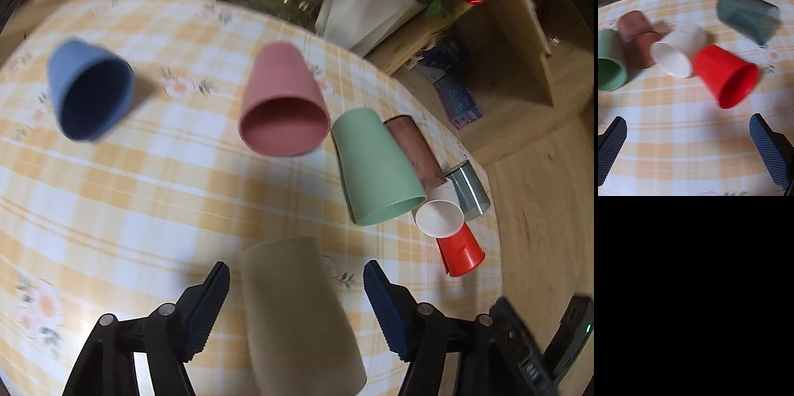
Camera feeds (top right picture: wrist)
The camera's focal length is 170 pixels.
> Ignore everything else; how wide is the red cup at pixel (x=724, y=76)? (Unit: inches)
Maybe 2.1in.
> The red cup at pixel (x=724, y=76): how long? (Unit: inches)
Best guess, 3.3in.
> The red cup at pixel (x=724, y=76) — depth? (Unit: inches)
The red cup at pixel (x=724, y=76) sits about 6.8in away.
